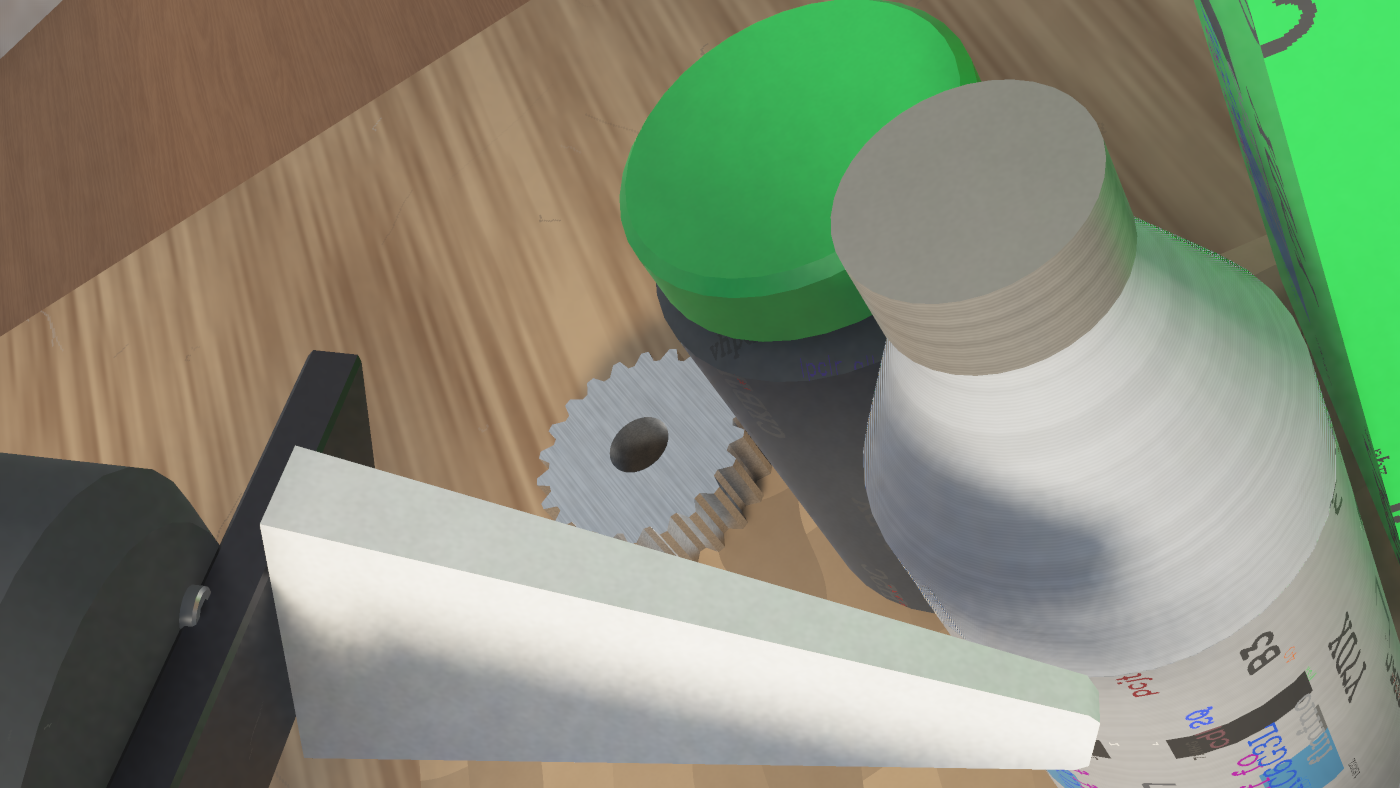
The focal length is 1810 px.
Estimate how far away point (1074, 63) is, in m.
0.399
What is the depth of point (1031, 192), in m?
0.185
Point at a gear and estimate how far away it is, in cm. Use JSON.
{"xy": [632, 439], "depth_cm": 37.8}
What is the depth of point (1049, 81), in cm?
39.9
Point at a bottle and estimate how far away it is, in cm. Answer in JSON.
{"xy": [1112, 454], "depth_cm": 19.6}
